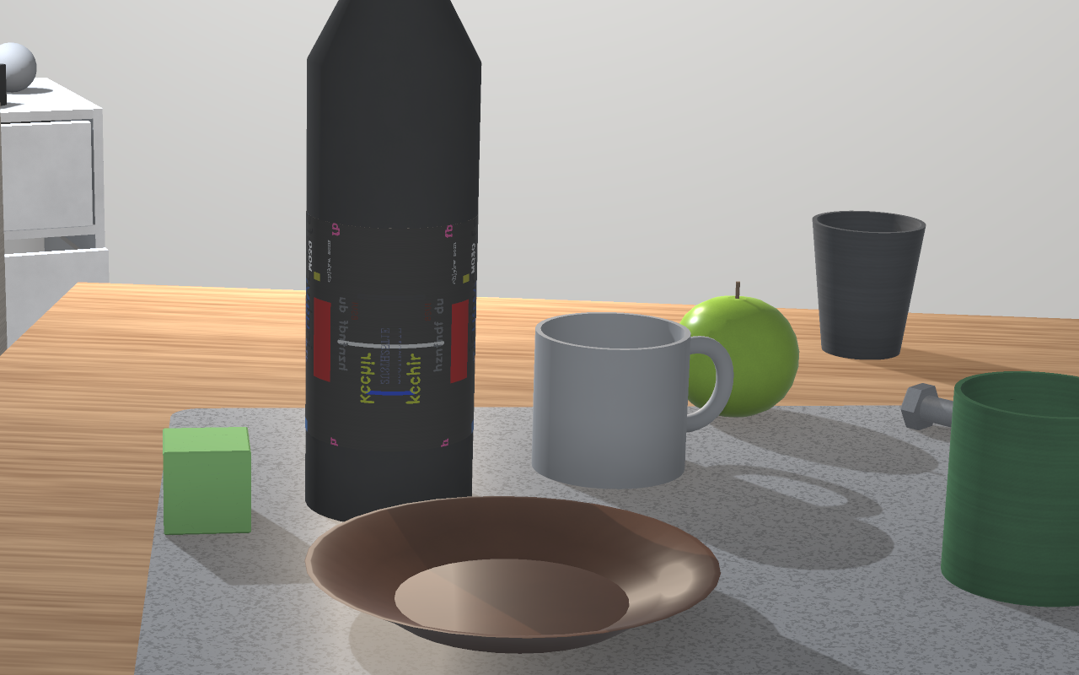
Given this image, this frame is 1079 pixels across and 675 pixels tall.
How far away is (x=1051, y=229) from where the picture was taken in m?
4.521

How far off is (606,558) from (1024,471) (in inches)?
7.98

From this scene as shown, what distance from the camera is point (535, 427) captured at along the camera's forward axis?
4.170 ft

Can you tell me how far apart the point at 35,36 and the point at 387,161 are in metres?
4.226

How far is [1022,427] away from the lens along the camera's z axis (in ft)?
3.523

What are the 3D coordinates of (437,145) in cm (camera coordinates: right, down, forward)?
(-5.0, -9.5, 113.6)

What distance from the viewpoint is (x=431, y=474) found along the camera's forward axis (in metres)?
1.178

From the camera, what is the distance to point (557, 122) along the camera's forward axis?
4.813 m

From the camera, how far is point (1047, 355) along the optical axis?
1563 millimetres

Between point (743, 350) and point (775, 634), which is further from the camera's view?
point (743, 350)

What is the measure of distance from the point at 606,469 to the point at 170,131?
4003 mm

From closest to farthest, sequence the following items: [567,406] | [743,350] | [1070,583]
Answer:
[1070,583] < [567,406] < [743,350]

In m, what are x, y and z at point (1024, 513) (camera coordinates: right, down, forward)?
(0.228, 0.083, 1.082)

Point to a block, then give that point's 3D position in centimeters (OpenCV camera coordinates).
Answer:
[206,480], at (-16.6, 7.1, 115.0)

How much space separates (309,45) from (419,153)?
12.764ft

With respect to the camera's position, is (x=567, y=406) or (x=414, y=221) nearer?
(x=414, y=221)

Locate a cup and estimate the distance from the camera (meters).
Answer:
(865, 280), 1.517 meters

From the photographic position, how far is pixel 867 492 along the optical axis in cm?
125.5

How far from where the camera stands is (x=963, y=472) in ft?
3.615
